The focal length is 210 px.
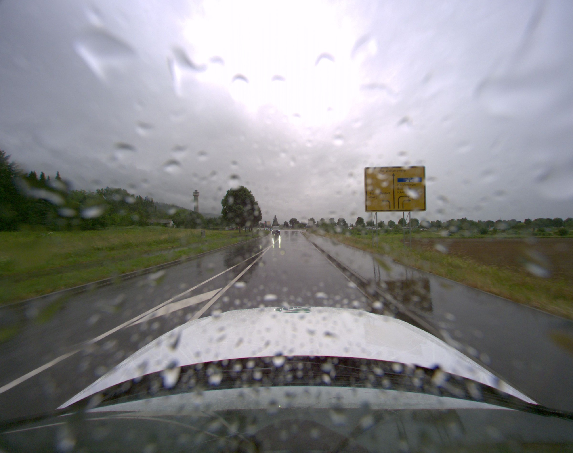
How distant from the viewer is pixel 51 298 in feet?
18.0

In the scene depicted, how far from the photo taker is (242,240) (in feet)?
80.7

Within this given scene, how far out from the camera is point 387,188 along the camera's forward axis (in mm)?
12015

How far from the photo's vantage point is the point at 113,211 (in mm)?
78995

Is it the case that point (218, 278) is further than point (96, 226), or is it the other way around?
point (96, 226)

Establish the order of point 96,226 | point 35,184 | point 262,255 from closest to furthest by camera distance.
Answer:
point 262,255 → point 35,184 → point 96,226

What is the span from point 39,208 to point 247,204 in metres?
48.4

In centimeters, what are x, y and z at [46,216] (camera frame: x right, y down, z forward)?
(-5781, -207, 5073)

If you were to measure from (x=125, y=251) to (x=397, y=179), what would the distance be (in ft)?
57.8

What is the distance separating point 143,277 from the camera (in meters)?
8.87

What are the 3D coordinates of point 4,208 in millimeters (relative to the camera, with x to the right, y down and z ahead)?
(-57202, -3310, 42877)

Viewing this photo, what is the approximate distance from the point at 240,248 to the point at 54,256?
14.9 m

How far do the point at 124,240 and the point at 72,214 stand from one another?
6062 centimetres

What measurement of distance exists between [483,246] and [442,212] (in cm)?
4838

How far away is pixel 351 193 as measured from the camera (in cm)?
1325

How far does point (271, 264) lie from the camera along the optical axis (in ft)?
27.9

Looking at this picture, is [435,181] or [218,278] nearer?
[218,278]

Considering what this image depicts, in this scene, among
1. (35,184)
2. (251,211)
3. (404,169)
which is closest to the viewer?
(404,169)

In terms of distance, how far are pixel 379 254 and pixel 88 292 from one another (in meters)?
10.8

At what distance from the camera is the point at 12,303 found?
15.8 ft

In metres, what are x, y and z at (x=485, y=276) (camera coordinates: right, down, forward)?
(4.52, 1.17, 4.97)

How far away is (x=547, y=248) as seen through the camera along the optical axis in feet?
138

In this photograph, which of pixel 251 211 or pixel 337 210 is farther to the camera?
pixel 251 211
